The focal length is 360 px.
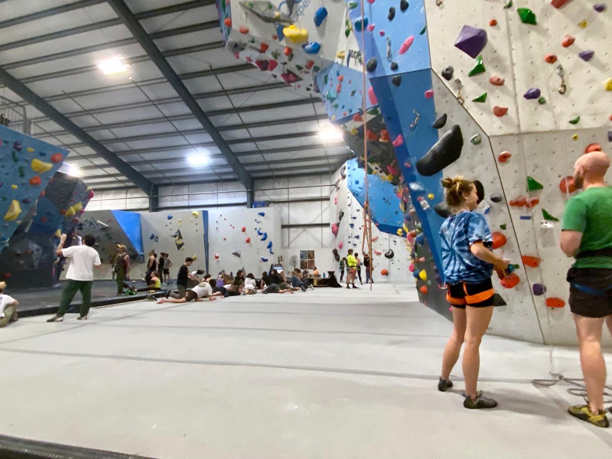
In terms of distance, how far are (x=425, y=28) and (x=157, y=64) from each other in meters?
11.0

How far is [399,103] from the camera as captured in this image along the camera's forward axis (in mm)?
3653

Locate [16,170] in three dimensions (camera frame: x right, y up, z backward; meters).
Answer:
(-5.34, 1.08, -6.29)

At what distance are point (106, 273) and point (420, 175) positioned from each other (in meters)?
15.3

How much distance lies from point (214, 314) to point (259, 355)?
7.86 feet

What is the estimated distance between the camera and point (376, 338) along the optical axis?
11.2ft

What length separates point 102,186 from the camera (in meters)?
21.7

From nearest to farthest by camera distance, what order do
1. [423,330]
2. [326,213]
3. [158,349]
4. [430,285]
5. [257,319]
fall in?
1. [158,349]
2. [423,330]
3. [257,319]
4. [430,285]
5. [326,213]

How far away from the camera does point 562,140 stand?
3.03 m

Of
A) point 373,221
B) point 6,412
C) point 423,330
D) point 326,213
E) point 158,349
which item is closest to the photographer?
point 6,412

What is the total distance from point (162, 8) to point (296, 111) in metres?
6.02

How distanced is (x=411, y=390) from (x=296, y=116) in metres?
14.3

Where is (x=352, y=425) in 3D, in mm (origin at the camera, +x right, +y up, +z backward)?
(187, -811, -1533)

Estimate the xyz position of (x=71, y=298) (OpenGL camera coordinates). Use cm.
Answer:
(-287, -85, -422)

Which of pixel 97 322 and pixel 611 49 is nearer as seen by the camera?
pixel 611 49

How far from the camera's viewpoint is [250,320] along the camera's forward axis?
4434mm

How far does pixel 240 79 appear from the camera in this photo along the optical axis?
13.2 m

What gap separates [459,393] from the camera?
198cm

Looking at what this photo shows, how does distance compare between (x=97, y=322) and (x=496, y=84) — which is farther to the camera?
(x=97, y=322)

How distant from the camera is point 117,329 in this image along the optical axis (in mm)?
3681

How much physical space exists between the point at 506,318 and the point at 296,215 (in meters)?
17.2

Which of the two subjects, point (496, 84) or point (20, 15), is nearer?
point (496, 84)

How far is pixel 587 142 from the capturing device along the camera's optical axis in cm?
298
